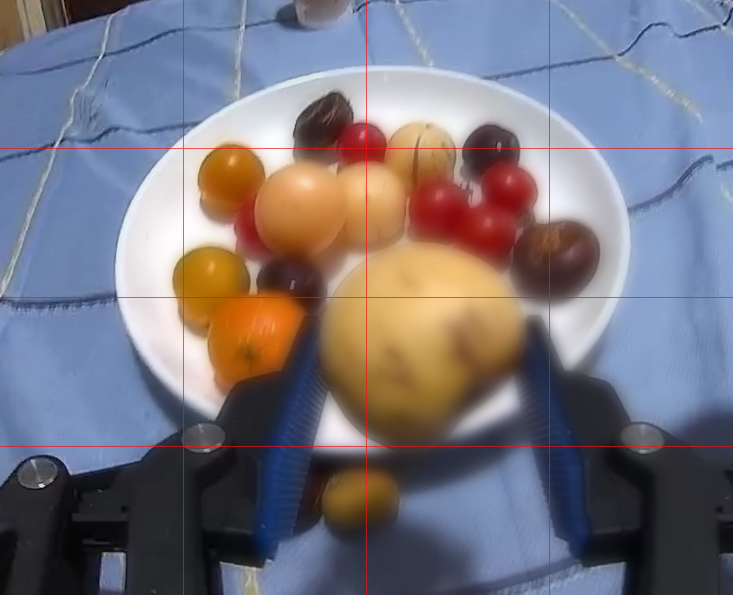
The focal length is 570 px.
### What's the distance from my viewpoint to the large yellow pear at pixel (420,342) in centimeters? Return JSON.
{"estimate_cm": 9.6}

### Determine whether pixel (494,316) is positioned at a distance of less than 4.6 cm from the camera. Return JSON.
{"estimate": false}

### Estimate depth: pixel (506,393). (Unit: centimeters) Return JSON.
{"estimate_cm": 20.5}

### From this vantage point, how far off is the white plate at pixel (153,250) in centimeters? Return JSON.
{"estimate_cm": 28.2}

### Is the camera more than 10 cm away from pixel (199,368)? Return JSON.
{"estimate": true}

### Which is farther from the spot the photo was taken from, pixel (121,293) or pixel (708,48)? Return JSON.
{"estimate": "pixel (708,48)"}

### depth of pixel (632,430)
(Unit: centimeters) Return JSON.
{"estimate_cm": 7.9}

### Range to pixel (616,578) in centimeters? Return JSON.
{"estimate_cm": 18.6}

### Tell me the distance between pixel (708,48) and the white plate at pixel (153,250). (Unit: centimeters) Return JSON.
{"estimate_cm": 47.1}

